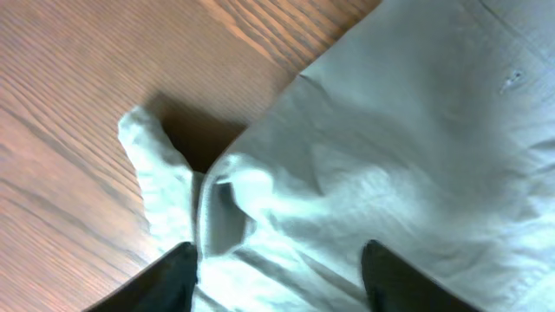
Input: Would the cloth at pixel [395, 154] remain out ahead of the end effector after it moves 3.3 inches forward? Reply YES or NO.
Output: YES
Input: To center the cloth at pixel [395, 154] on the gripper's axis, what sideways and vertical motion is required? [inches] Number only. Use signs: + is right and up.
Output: [4.0, -1.3]
